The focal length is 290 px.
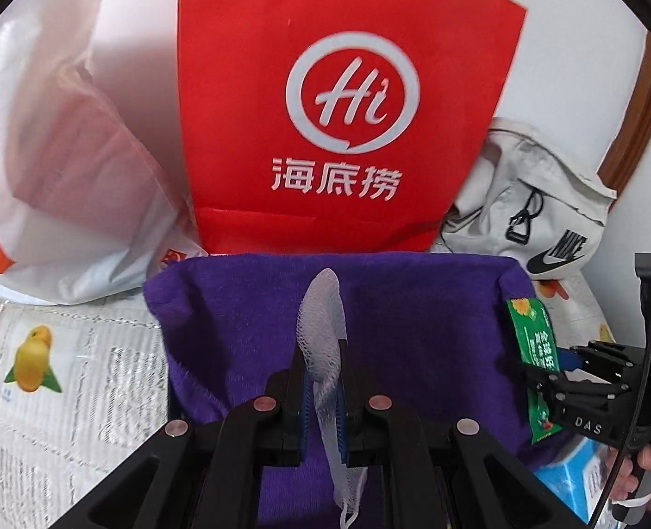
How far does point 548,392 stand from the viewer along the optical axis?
5.46 inches

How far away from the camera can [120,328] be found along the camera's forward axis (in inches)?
7.11

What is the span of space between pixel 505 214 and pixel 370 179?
0.545 ft

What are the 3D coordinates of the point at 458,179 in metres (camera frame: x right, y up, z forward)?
(0.110, 0.072, 0.211)

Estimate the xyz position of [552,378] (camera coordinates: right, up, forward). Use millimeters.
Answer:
(162, -78, 142)

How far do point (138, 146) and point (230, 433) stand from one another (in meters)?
0.202

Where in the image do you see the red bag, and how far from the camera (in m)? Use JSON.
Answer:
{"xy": [347, 93], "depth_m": 0.153}

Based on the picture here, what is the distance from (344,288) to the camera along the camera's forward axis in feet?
0.753

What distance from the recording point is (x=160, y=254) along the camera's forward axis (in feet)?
0.692

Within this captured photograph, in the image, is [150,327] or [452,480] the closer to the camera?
[452,480]

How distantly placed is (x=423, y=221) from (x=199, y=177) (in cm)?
19.0

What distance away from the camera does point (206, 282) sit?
0.194 m

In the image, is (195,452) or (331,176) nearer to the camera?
(195,452)

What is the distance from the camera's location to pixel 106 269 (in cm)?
16.5

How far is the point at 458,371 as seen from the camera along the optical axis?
0.210 metres

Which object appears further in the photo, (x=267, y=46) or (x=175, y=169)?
(x=175, y=169)

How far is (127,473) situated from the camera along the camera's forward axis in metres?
0.039

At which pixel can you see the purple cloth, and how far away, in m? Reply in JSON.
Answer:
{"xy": [371, 324], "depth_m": 0.225}

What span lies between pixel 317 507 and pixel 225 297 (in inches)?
6.26

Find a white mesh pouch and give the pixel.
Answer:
[322, 324]
